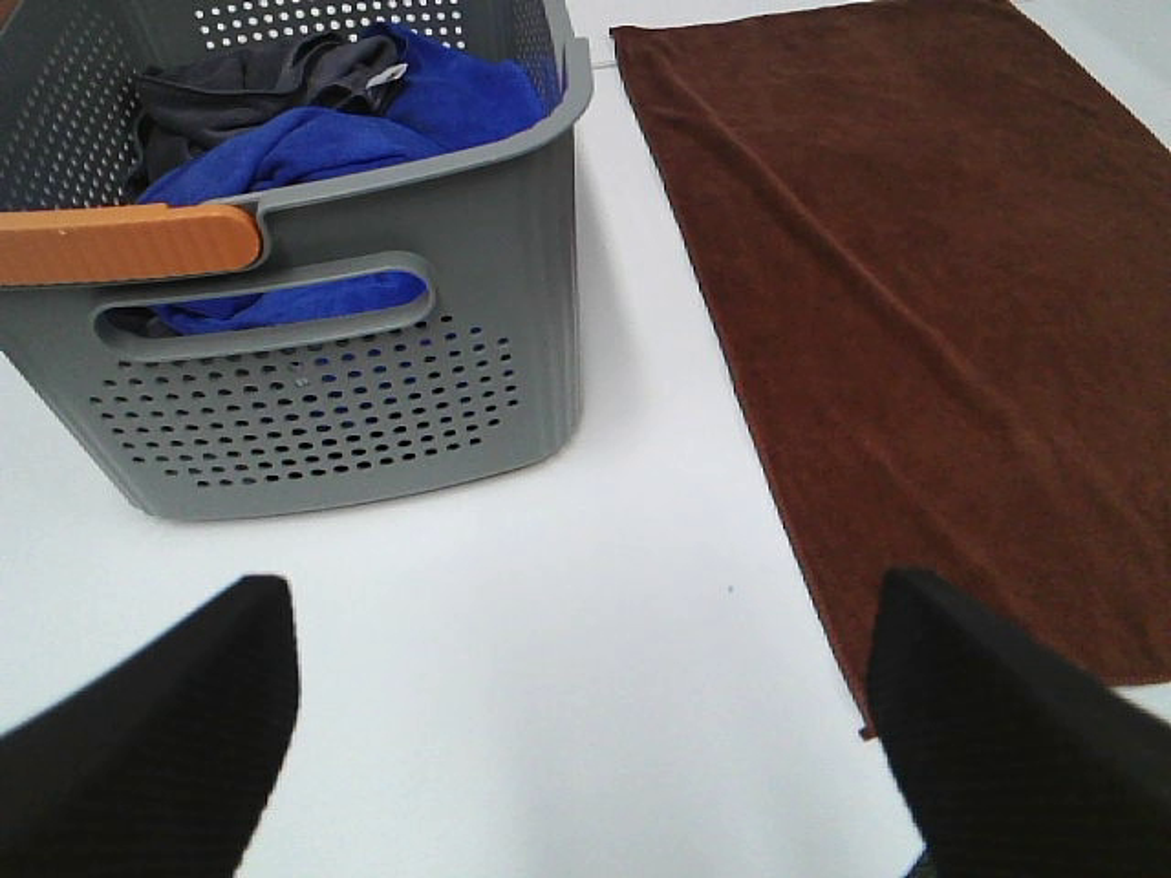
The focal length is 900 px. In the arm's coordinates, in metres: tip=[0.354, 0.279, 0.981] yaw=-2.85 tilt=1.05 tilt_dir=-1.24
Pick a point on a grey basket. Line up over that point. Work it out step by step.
Grey basket: at (449, 388)
Where the gripper would land: below the image
Offset right in the image ≈ -0.064 m
Offset up in the image ≈ 0.196 m
Image right, in the arm's axes = (cos(yaw), sin(yaw)) = (cos(-2.85), sin(-2.85)) = (-0.958, -0.287)
Image up, in the arm's axes = (-sin(yaw), cos(yaw)) = (0.287, -0.958)
Move = offset right · image right + offset up · image up = -0.064 · (-0.958, -0.287) + 0.196 · (0.287, -0.958) = (0.118, -0.169) m
Target = tip + move = (0.354, 0.279) + (0.118, -0.169) = (0.472, 0.110) m
Distance to move = √(0.118² + (-0.169)²) = 0.206 m
Lined up before the move (within 0.02 m)? 0.206 ≥ 0.02, so no
